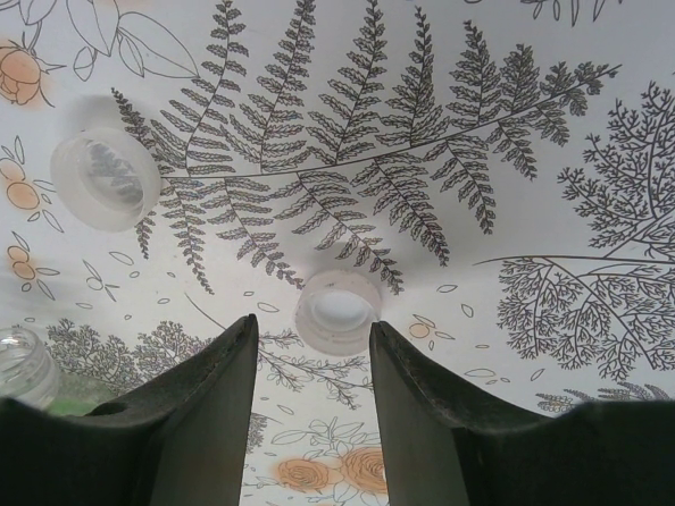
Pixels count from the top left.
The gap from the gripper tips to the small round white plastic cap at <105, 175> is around 8.9 cm.
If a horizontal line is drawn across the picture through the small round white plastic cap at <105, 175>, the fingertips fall below it.
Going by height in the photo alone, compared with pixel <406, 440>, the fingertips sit higher.
